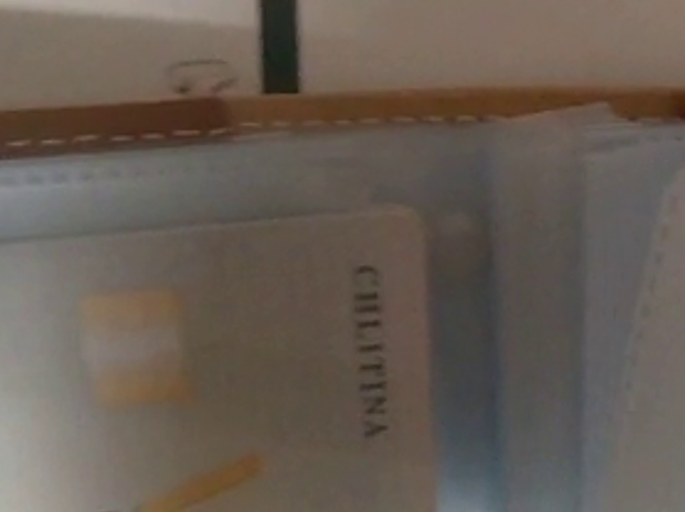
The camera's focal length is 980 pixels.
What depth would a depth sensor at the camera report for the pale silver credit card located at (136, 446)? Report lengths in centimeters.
10cm
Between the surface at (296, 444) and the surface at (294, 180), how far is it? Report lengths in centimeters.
3cm
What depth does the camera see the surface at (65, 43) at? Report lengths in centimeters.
10cm
